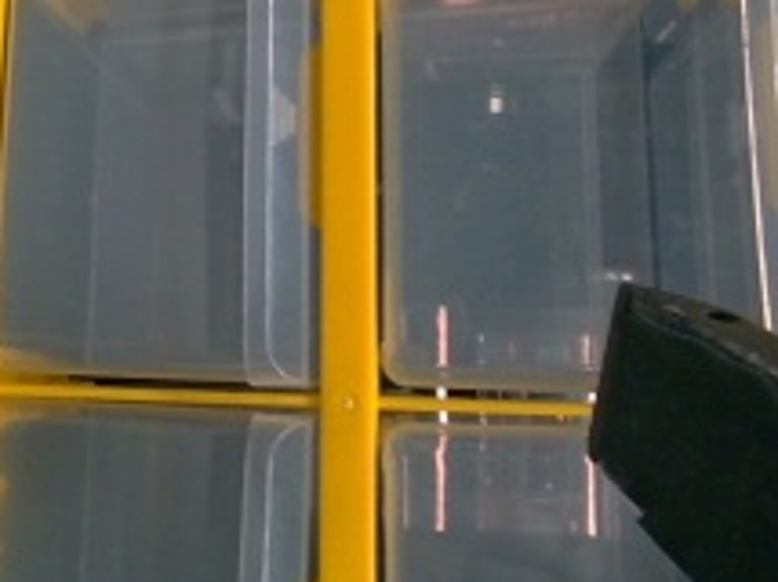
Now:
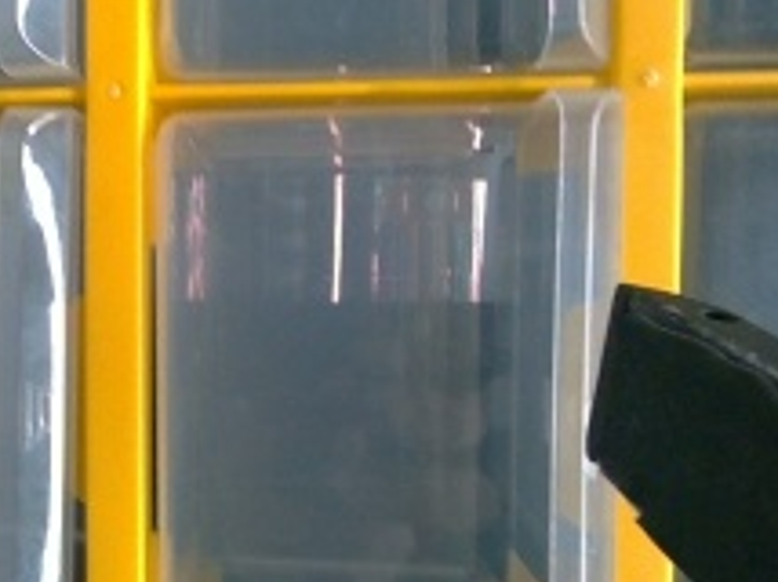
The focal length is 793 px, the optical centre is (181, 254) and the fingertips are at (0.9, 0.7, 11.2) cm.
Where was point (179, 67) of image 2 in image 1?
[401, 374]
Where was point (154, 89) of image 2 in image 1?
[381, 400]
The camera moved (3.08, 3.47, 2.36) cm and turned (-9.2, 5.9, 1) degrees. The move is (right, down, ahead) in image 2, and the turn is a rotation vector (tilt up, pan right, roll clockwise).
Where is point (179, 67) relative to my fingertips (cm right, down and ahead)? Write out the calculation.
In image 1: (401, 374)
Lens distortion: small
Corrected for the turn = (401, 374) rotated by (9.2, -5.9, -1) degrees = (314, 241)
Shift in y = 241 - 67 = 174 px
Pixels from centre = 241 - 254 = -13 px
Depth = (focal length · move down - pixels from centre · move ahead) / shift = (793 · 3.47 - (-13) · 2.36) / 174 = (2751.71 - (-30.68)) / 174 = 2782.39 / 174 = 16.0 cm
Right of the camera = (x - centre x) · depth / focal length = (179 - 181) · 16.0 / 793 = 0.0 cm
Down from the camera = (y - centre y) · depth / focal length = (67 - 254) · 16.0 / 793 = -3.8 cm
From the fingertips = (right, down, depth) - fingertips = (0.0, -3.8, 16.0) - (0.9, 0.7, 11.2) = (-0.9, -4.5, 4.8) cm
Would the fingertips close on that exact spot? no
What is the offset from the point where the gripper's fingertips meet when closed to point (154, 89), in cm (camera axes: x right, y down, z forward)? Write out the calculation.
In image 1: (381, 400)
Lens distortion: small
Corrected for the turn = (381, 400) rotated by (9.2, -5.9, -1) degrees = (295, 267)
Shift in y = 267 - 89 = 178 px
Pixels from centre = 267 - 254 = 13 px
Depth = (focal length · move down - pixels from centre · move ahead) / shift = (793 · 3.47 - 13 · 2.36) / 178 = (2751.71 - 30.68) / 178 = 2721.03 / 178 = 15.3 cm
Right of the camera = (x - centre x) · depth / focal length = (154 - 181) · 15.3 / 793 = -0.5 cm
Down from the camera = (y - centre y) · depth / focal length = (89 - 254) · 15.3 / 793 = -3.2 cm
From the fingertips = (right, down, depth) - fingertips = (-0.5, -3.2, 15.3) - (0.9, 0.7, 11.2) = (-1.4, -3.9, 4.1) cm
Would the fingertips close on that exact spot? no
